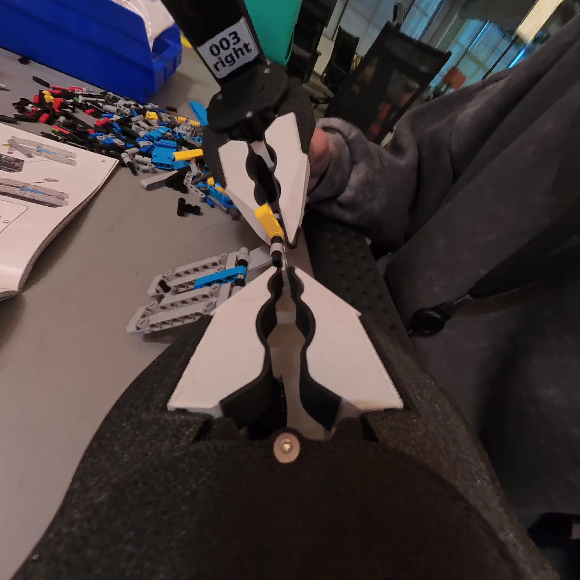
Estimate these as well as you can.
Find the real distance, not the image one, between the spot at pixel (x=481, y=2) and the spot at pixel (x=163, y=39). Report lengths in inches.
274.4
How far does the camera sit from the spot at pixel (x=238, y=52)? Report lengths in inches.
7.3
Need depth of the spot at pixel (x=481, y=2) from the camera. Report lengths in inches.
168.2
Looking at this photo, what's the depth of the spot at pixel (x=163, y=39)? Report lengths in inches.
17.6
Estimate how far from the lens the spot at pixel (x=452, y=128) is. Report lengths in inches.
12.1
